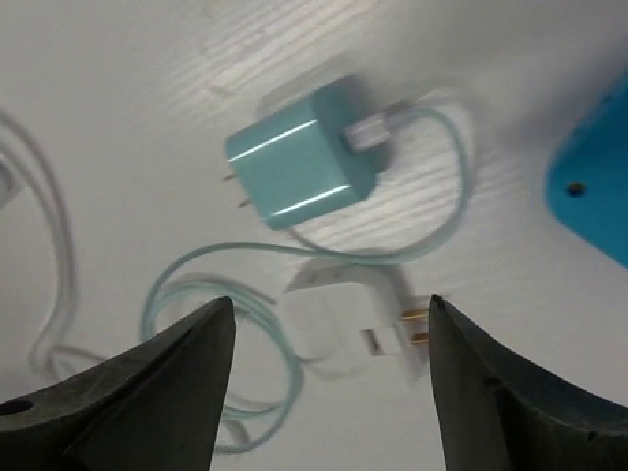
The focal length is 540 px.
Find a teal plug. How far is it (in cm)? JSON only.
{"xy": [292, 160], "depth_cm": 19.0}
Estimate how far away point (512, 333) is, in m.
0.228
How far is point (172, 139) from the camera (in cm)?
23.8
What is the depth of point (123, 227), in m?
0.276
